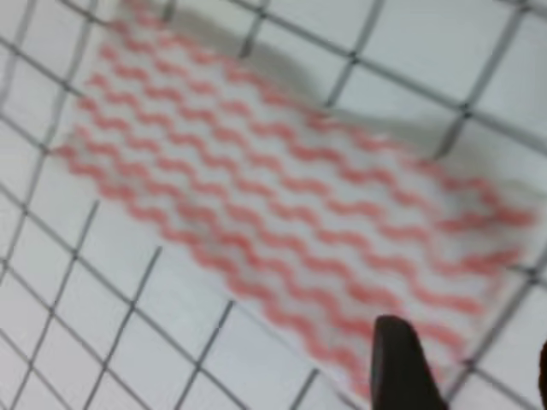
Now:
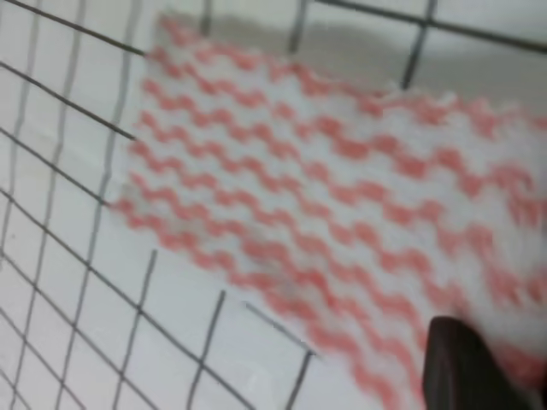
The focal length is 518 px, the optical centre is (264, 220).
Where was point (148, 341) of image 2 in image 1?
[81, 283]
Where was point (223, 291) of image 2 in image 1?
[160, 246]
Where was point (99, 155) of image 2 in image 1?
[48, 108]
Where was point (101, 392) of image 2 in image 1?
[28, 325]
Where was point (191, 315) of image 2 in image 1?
[126, 264]
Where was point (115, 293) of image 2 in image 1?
[52, 238]
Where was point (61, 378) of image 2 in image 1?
out of view
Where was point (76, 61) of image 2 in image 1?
[32, 14]
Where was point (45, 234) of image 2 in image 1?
out of view
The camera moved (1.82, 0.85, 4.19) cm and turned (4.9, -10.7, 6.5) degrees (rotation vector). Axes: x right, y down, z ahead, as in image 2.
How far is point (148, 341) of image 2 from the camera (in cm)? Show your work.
In image 1: (81, 283)
Lens distortion: small
Without the rotation = (81, 283) rotated by (-4.9, 10.7, -6.5) degrees = (193, 339)
Parallax in x = 193 − 148 = 45 px
Pixels from centre = 193 − 264 = -71 px
Depth = (focal length × move right − pixels from centre × move ahead) ÷ parallax = (518 × 1.82 − (-71) × 4.19) ÷ 45 = (942.76 − (-297.49)) ÷ 45 = 1240.25 ÷ 45 = 27.6 cm
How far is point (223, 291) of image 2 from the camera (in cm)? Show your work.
In image 1: (160, 246)
Lens distortion: small
Without the rotation = (160, 246) rotated by (-4.9, 10.7, -6.5) degrees = (264, 296)
Parallax in x = 264 − 223 = 41 px
Pixels from centre = 264 − 264 = 0 px
Depth = (focal length × move right − pixels from centre × move ahead) ÷ parallax = (518 × 1.82 − 0 × 4.19) ÷ 41 = (942.76 − 0) ÷ 41 = 942.76 ÷ 41 = 23.0 cm
